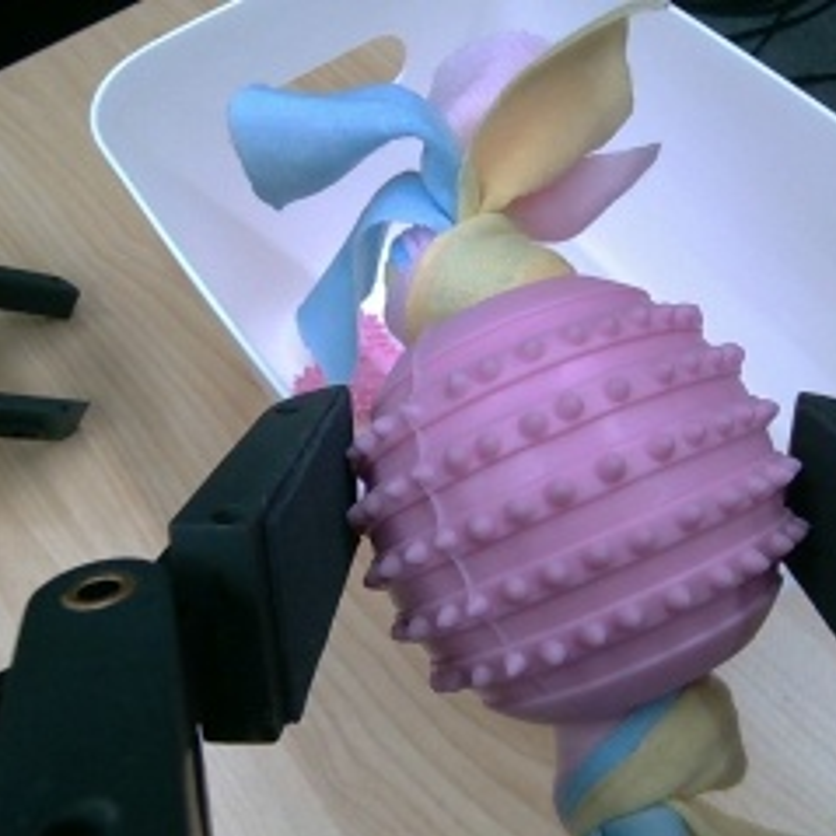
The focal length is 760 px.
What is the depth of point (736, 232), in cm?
29.1
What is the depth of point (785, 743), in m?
0.287
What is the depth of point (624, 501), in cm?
8.0
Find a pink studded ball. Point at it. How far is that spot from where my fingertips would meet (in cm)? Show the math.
Where the fingertips would meet: pixel (569, 463), depth ≈ 11.2 cm
Pink studded ball: pixel (575, 515), depth ≈ 7.9 cm
Forward = object depth - fingertip depth = 7.9 - 11.2 = -3.3 cm
Right of the fingertips ≈ -0.2 cm
Down from the fingertips ≈ 0.4 cm
Distance = √(forward² + right² + down²) = √((-3.3)² + (-0.2)² + 0.4²) = 3.3 cm
